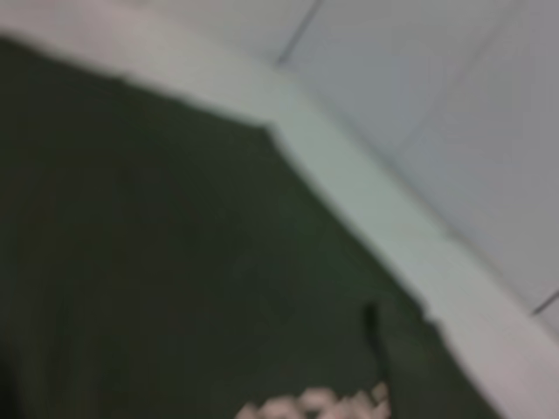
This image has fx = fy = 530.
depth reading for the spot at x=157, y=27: 0.97 m.
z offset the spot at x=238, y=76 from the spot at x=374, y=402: 0.59 m.
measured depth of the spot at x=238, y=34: 1.09 m.
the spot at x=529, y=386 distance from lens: 0.67 m.
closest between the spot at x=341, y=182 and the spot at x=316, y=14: The spot at x=341, y=182.
